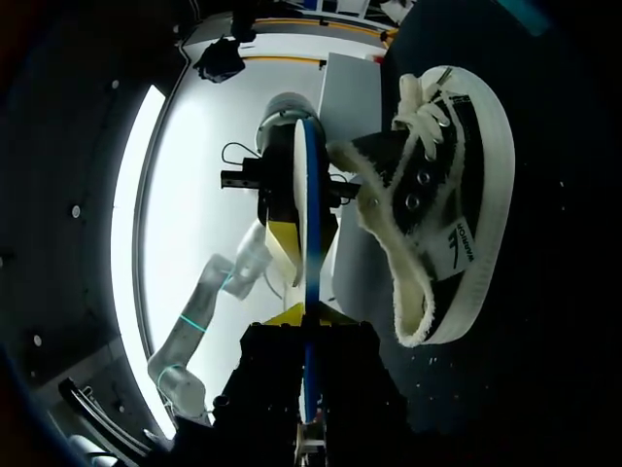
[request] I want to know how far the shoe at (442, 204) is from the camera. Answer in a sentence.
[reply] The camera is separated from the shoe at (442, 204) by 10.7 cm.
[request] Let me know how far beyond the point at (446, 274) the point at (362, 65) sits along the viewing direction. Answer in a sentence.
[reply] Measured from the camera, the point at (362, 65) sits behind the point at (446, 274) by 28.0 cm.
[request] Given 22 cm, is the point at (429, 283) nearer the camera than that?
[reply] yep
